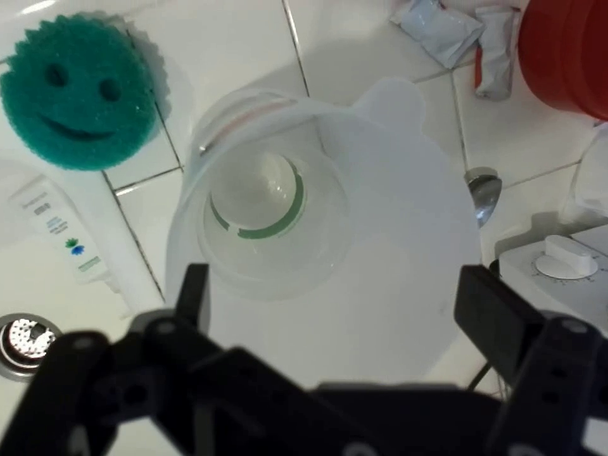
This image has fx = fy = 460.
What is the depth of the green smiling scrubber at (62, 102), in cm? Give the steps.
True span ≈ 9.4 cm
Edge pixels: (15, 131), (141, 57)
Span in pixels = sqrt((141 - 15)^2 + (131 - 57)^2) = 146 px
Distance from the camera = focal length * true span / span in pixels = 460 * 9.4 / 146 = 29.6 cm
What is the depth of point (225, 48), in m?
0.335
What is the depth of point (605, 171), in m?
0.390
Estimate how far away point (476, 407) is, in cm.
9.0
